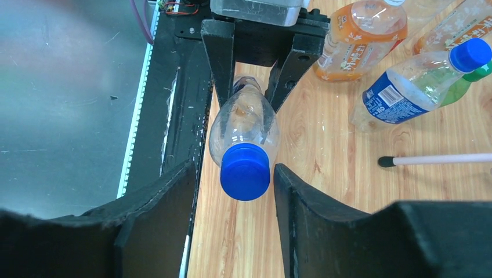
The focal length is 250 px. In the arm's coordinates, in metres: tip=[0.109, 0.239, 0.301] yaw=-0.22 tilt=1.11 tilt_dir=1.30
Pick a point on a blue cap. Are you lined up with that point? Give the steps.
Blue cap: pixel (245, 169)
Spot straight below the gripper: (233, 167)
Offset right in the picture ≈ 0.007 m
Offset up in the picture ≈ -0.002 m
Picture right, in the arm's axes = (cos(yaw), sin(yaw)) = (cos(-0.22), sin(-0.22)) = (0.976, -0.218)
Picture up, in the arm's axes = (-sin(yaw), cos(yaw)) = (0.218, 0.976)
Move = offset right * picture right + offset up * picture up = 0.007 * (0.976, -0.218) + (-0.002) * (0.218, 0.976) = (0.006, -0.003) m
Goal = tip + move = (0.109, 0.239) + (0.006, -0.003) = (0.115, 0.236) m
Length of the move = sqrt(0.006^2 + (-0.003)^2) = 0.007 m
Lined up (within 0.02 m)? 0.007 < 0.02, so yes
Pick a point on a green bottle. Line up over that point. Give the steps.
Green bottle: pixel (456, 94)
Spot straight below the gripper: (233, 167)
Offset right in the picture ≈ 0.337 m
Offset up in the picture ≈ 0.129 m
Picture right, in the arm's axes = (cos(yaw), sin(yaw)) = (cos(-0.22), sin(-0.22)) = (0.976, -0.218)
Picture up, in the arm's axes = (-sin(yaw), cos(yaw)) = (0.218, 0.976)
Move = offset right * picture right + offset up * picture up = 0.337 * (0.976, -0.218) + 0.129 * (0.218, 0.976) = (0.357, 0.052) m
Goal = tip + move = (0.109, 0.239) + (0.357, 0.052) = (0.466, 0.291) m
Length of the move = sqrt(0.357^2 + 0.052^2) = 0.361 m
Lined up to begin with (within 0.02 m)? 0.361 >= 0.02, so no
